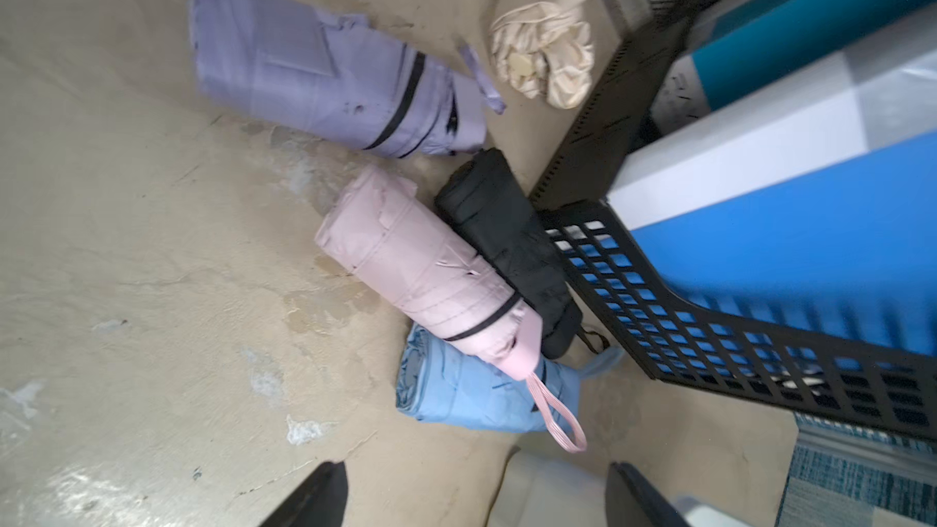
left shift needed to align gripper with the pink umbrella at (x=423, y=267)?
Yes
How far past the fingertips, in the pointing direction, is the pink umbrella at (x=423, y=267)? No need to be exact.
Around 0.11 m forward.
